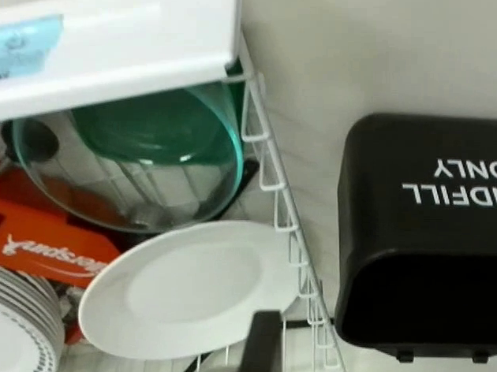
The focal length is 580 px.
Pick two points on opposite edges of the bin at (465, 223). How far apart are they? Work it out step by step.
Physical size: about 19.9 cm
Opposite edges: (474, 361), (479, 119)
Size in pixels = sqrt((479 - 474)^2 + (361 - 119)^2) = 242 px
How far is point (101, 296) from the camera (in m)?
0.539
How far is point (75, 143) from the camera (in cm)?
44.9
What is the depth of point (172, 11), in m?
0.317
